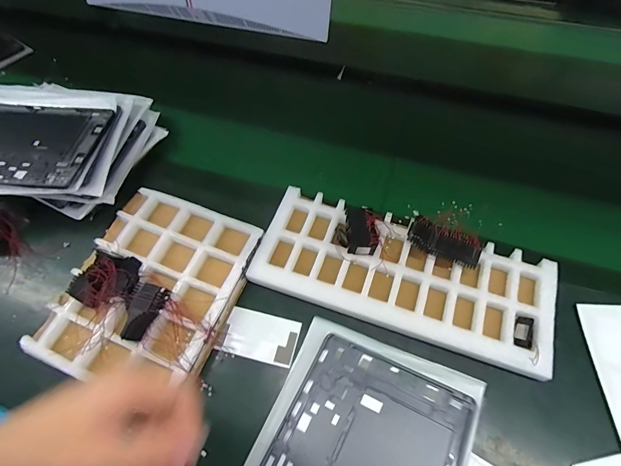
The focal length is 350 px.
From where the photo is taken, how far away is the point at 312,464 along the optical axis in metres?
0.345

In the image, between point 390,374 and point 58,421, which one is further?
point 390,374

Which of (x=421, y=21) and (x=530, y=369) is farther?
(x=421, y=21)

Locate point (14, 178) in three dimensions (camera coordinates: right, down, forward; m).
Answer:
(-0.394, -0.073, 0.468)

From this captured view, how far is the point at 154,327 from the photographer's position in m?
0.415

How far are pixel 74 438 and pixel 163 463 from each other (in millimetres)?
61

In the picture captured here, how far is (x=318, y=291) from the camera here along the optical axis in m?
0.450

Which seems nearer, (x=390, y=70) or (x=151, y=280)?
(x=151, y=280)

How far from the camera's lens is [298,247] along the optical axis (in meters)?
0.478

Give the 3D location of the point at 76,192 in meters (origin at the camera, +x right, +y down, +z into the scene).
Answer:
(-0.315, -0.055, 0.473)

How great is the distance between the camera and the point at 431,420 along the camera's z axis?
1.140 feet

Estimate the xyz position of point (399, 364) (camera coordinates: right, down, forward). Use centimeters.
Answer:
(9.8, 14.5, 38.7)

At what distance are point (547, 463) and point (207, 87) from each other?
73.5 cm

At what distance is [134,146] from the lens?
0.559 meters

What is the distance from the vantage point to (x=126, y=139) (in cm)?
55.1

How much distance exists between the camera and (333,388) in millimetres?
383

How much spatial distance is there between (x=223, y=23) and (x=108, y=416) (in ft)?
2.136

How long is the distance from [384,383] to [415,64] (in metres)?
1.135

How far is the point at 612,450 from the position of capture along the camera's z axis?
1.227ft

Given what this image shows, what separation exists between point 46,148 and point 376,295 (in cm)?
51.5

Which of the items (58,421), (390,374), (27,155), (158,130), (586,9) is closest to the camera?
(58,421)

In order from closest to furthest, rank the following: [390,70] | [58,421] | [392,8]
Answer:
[58,421], [392,8], [390,70]

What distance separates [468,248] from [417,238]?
0.205 feet
